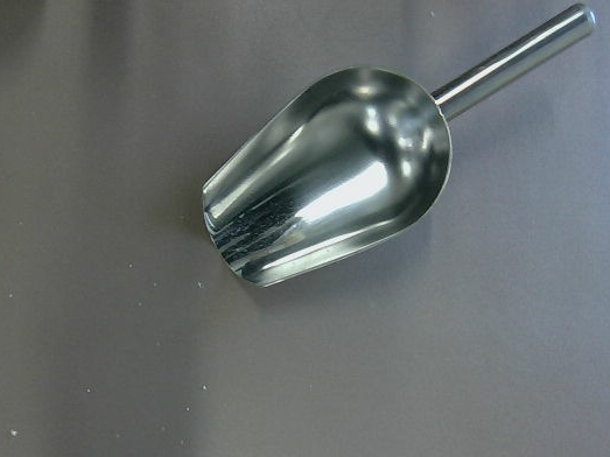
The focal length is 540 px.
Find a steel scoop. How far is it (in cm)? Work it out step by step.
Position in the image: (348, 166)
Edge pixels: (355, 68), (444, 183)
Span in the image = sqrt((444 - 355)^2 + (183 - 68)^2) = 145 px
Real span ≈ 8.0 cm
Depth = focal length * real span / span in the image = 540 * 8.0 / 145 = 29.8 cm
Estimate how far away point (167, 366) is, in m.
0.330
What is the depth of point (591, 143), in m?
0.342
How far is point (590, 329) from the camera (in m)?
0.336
